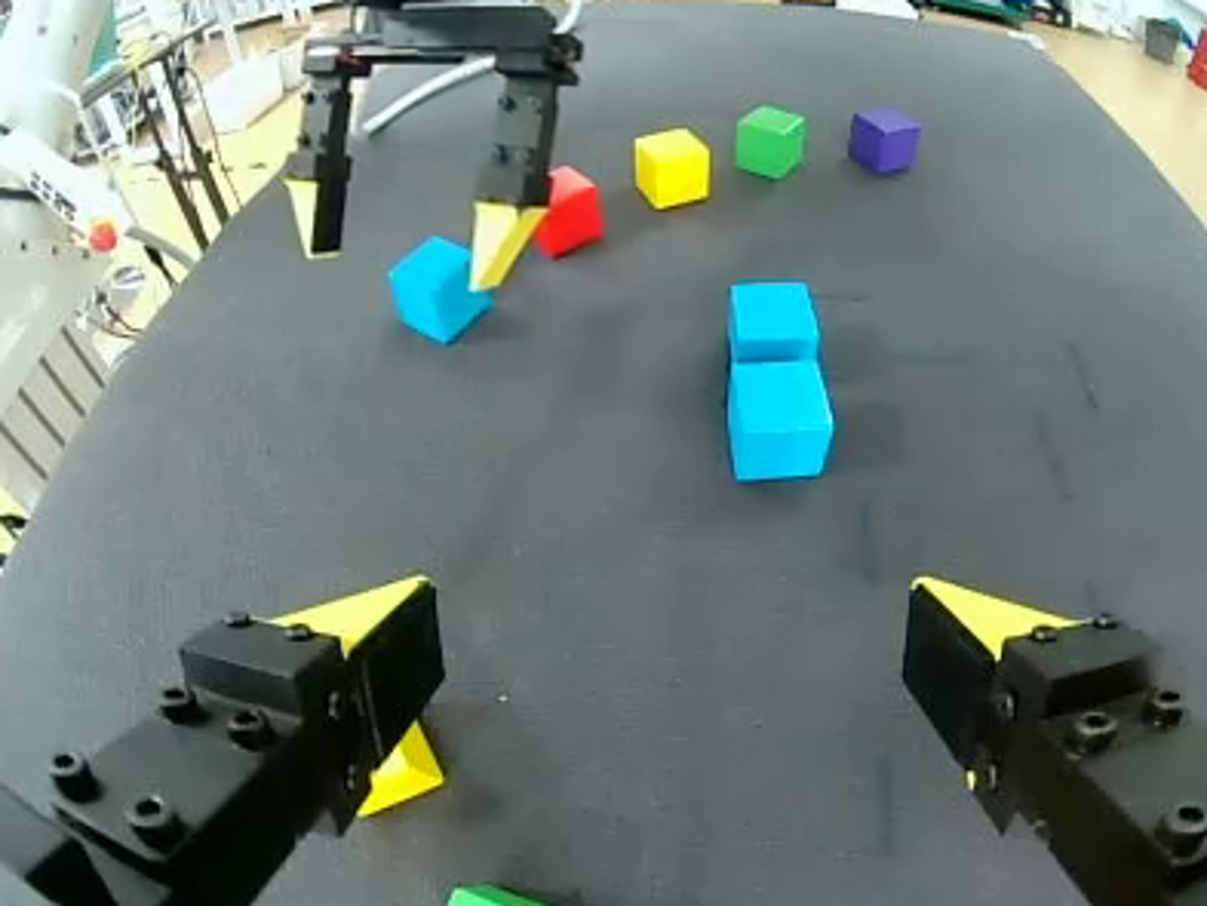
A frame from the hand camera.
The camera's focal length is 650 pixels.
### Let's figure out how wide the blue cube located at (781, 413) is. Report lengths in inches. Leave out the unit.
1.3

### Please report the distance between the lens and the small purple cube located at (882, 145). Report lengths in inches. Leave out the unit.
14.1

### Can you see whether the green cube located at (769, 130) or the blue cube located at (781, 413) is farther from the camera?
green cube

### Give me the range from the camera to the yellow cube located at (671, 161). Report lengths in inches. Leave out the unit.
12.8

